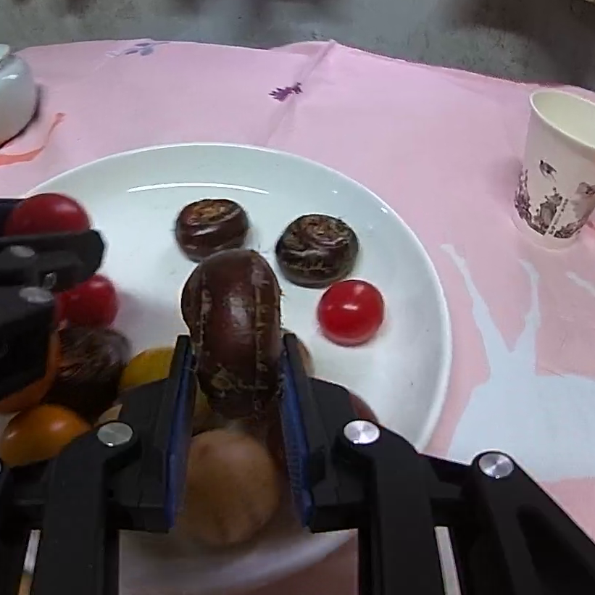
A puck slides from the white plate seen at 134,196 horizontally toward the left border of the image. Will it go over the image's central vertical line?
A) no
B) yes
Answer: A
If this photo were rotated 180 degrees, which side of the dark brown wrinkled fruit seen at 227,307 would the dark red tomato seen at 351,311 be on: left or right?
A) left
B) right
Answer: A
